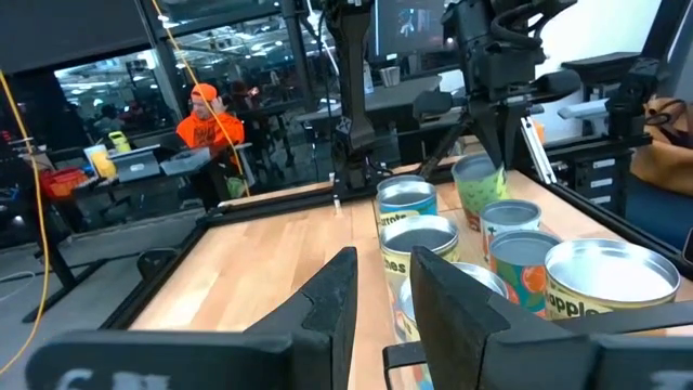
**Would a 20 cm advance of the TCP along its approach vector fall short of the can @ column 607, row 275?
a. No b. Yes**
a

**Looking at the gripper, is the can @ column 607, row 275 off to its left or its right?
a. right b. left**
a

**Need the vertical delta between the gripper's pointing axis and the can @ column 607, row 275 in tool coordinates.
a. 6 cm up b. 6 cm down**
b

